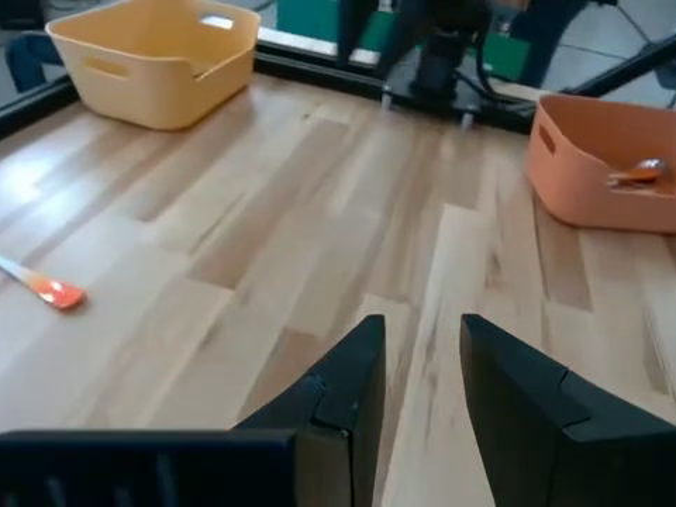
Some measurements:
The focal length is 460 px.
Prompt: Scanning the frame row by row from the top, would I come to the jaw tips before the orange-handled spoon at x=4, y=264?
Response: no

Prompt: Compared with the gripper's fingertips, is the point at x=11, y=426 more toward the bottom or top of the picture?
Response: bottom

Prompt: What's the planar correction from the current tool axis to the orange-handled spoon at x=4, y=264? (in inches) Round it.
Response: 11 inches to the left and 2 inches down

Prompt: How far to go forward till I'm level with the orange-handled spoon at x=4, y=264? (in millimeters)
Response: ~190 millimeters

